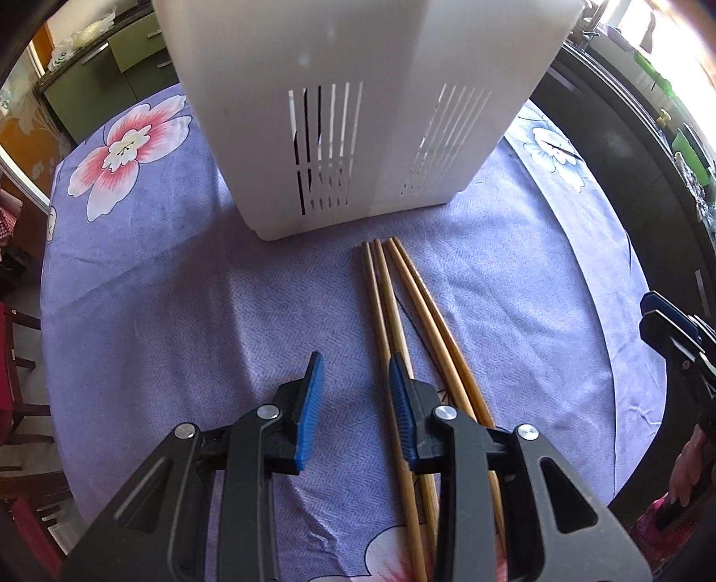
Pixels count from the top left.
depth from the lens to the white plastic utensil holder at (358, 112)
approx. 79 mm
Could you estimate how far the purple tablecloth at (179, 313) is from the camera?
approx. 135 mm
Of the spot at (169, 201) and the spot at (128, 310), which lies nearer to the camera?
the spot at (128, 310)
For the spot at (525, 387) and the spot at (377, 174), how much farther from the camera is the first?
approx. 20 mm
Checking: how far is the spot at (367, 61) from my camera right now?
approx. 58 mm
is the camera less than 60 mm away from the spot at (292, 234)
no
